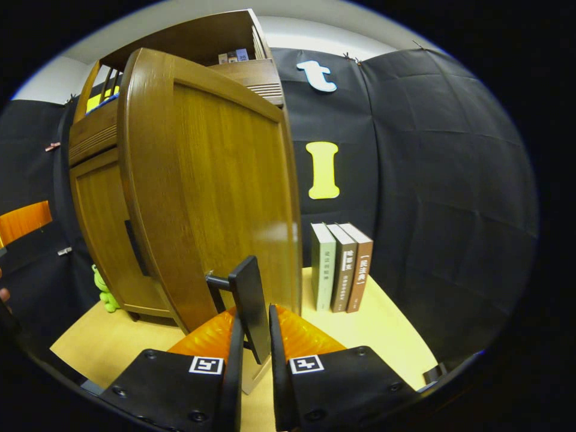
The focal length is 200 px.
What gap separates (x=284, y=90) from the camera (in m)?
0.826

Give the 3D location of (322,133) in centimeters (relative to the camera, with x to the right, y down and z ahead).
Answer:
(20.1, -49.6, 93.4)

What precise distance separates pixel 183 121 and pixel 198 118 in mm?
18

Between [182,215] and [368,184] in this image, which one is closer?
[182,215]

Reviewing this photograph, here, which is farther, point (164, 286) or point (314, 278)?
point (314, 278)

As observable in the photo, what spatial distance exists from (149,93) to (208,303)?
0.168 m

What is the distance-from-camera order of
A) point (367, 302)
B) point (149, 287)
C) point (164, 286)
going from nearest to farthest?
point (164, 286), point (149, 287), point (367, 302)

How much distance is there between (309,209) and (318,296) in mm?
572

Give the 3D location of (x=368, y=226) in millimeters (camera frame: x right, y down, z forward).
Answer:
(509, 71, 1137)

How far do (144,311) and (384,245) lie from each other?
125.9cm

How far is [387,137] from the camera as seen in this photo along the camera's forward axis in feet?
3.038

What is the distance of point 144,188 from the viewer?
0.077m

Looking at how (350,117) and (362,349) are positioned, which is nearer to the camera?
(362,349)

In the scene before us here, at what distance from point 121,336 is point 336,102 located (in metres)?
1.606

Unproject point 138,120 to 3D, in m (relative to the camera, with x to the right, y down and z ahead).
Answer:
(-0.074, -0.059, 0.066)

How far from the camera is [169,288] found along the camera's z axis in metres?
0.091

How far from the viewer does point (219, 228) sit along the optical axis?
155 millimetres

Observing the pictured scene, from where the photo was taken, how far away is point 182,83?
94mm

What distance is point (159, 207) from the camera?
8.7 centimetres

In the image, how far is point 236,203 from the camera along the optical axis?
0.596 ft

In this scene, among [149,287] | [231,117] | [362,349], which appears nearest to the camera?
[362,349]

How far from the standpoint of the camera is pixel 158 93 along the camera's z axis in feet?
0.235

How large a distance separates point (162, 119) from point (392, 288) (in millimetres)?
1336
